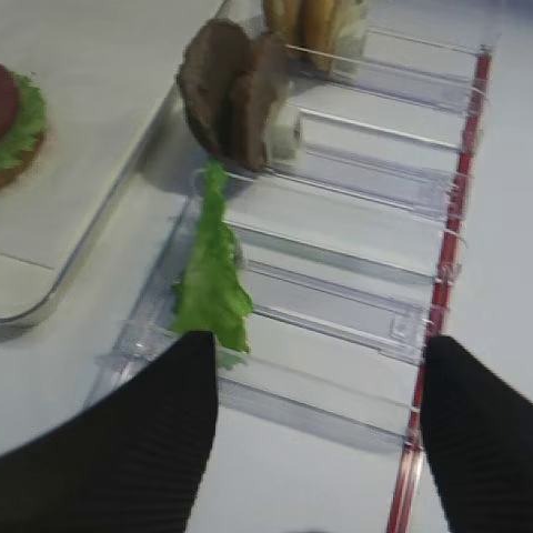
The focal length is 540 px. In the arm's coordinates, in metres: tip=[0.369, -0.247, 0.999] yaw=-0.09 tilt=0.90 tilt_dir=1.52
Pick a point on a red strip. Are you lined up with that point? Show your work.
Red strip: at (411, 458)
Where the gripper would land if lowered vertically: (340, 480)
Error right in the picture ≈ 0.039 m
Error up in the picture ≈ 0.012 m
Picture right, in the arm's axes = (cos(yaw), sin(yaw)) = (cos(-0.09), sin(-0.09)) = (0.996, -0.090)
Picture up, in the arm's axes = (-sin(yaw), cos(yaw)) = (0.090, 0.996)
Move = error right * picture right + error up * picture up = 0.039 * (0.996, -0.090) + 0.012 * (0.090, 0.996) = (0.040, 0.008) m
New position = tip + move = (0.369, -0.247) + (0.040, 0.008) = (0.409, -0.239) m
Length of the move = sqrt(0.040^2 + 0.008^2) = 0.041 m
Lined up (within 0.02 m)? 0.041 >= 0.02, so no
